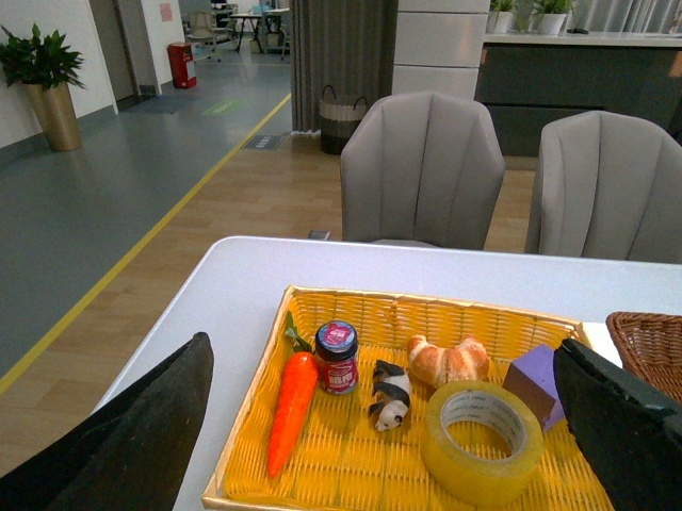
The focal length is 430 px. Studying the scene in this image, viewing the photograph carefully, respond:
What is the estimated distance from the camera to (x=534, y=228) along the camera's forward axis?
1023 mm

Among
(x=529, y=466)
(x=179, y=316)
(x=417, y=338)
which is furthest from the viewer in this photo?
(x=179, y=316)

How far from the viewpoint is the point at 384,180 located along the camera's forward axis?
1144 mm

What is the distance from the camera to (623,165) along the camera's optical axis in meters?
1.000

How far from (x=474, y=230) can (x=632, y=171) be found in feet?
1.263

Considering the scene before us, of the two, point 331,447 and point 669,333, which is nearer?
point 331,447

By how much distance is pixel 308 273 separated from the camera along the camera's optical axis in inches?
28.89

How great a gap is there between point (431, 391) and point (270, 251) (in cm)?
41.4

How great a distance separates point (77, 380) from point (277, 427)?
52.04 inches

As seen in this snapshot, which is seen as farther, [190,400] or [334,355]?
[334,355]

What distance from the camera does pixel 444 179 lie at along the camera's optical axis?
1.091 m

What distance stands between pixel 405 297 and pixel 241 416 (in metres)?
0.252

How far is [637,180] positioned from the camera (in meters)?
1.006

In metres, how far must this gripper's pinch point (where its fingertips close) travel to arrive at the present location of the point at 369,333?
0.459

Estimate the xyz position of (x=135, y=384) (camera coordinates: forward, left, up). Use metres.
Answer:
(0.080, 0.039, -0.023)

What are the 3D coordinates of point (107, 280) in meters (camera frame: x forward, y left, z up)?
(1.905, 1.050, -0.087)

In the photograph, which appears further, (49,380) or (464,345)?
(49,380)

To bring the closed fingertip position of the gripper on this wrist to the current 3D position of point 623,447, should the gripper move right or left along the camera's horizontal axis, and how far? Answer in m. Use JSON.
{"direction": "right", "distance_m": 0.043}

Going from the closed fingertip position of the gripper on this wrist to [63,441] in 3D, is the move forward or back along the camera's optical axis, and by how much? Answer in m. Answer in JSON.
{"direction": "back", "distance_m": 0.036}

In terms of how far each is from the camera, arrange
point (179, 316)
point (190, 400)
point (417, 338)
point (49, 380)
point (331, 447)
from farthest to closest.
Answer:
1. point (49, 380)
2. point (179, 316)
3. point (417, 338)
4. point (331, 447)
5. point (190, 400)

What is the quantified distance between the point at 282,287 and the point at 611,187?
33.10 inches

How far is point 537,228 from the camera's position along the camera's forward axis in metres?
1.010

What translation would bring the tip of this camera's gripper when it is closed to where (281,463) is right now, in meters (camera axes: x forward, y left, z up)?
(0.303, 0.064, -0.172)

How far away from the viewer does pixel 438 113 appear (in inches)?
41.41

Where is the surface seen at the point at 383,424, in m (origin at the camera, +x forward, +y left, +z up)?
(0.440, -0.045, -0.169)

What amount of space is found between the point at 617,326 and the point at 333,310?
34.9 cm

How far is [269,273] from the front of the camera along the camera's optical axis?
73.4 cm
